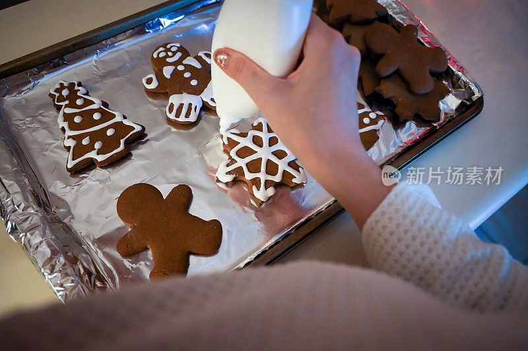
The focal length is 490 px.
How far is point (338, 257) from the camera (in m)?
0.400
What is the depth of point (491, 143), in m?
0.456
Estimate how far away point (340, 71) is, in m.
0.337
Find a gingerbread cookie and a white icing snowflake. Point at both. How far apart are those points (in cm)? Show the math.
Gingerbread cookie: pixel (165, 228), depth ≈ 39.6 cm
White icing snowflake: pixel (259, 155), depth ≈ 42.9 cm
Offset across the image ≈ 9.7 cm
Depth offset = 42.9 − 39.6 = 3.3 cm
Straight-line distance = √(offset across the image² + depth offset²) = √(9.7² + 3.3²) = 10.2 cm
